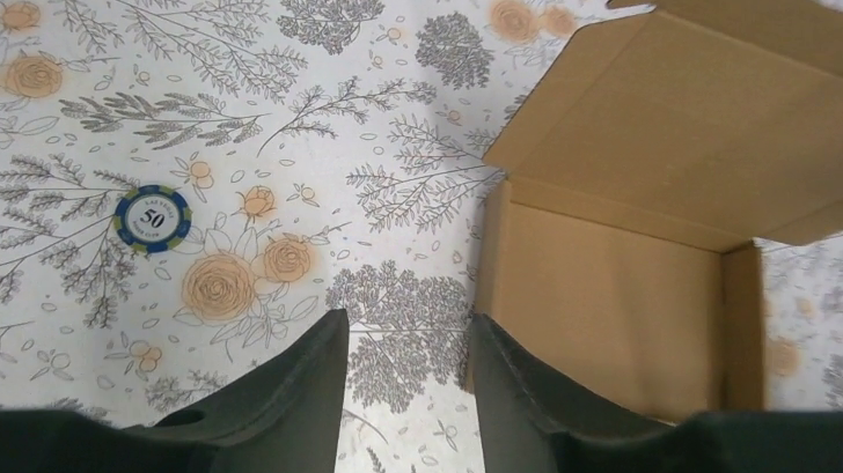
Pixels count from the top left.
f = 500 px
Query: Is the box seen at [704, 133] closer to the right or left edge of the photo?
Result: right
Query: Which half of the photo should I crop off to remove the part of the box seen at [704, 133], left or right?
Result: right
